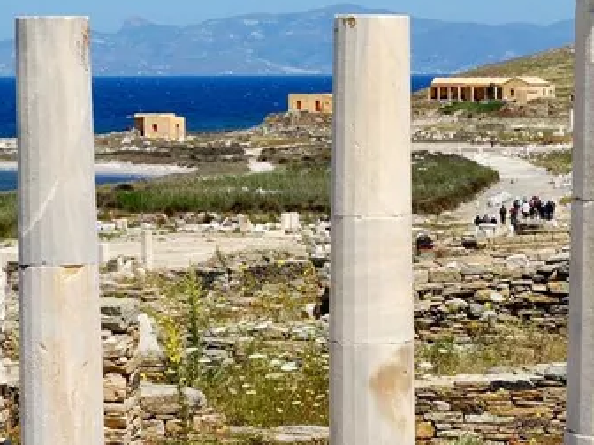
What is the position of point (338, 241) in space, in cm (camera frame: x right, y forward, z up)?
(22, 1033, -10)

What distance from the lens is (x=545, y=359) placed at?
21.1 m

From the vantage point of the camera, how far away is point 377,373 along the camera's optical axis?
10294 millimetres

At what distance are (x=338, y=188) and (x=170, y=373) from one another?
10.0m

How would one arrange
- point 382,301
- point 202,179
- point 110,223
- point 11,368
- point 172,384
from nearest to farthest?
point 382,301
point 11,368
point 172,384
point 110,223
point 202,179

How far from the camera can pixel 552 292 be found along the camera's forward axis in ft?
75.2

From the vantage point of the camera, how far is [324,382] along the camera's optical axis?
19.6 m

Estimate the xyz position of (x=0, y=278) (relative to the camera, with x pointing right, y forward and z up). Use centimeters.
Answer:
(-194, 1271, -37)

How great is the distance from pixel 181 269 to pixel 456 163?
29.4m

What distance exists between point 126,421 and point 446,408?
4.07 m

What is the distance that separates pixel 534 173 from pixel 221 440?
40541mm

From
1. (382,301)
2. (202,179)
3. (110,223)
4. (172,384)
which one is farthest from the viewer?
(202,179)

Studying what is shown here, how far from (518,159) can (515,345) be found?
4461 centimetres

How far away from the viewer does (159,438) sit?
17.7m

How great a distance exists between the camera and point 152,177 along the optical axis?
73243 mm

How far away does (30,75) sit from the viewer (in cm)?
1078

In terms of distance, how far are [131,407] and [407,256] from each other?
4558 mm

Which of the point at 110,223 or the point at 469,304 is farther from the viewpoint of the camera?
the point at 110,223

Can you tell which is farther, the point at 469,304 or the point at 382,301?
the point at 469,304

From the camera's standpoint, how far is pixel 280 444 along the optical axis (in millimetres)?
17555

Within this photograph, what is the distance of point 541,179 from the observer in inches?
2145

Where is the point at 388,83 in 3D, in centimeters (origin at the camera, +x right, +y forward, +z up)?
(48, 1020, 73)
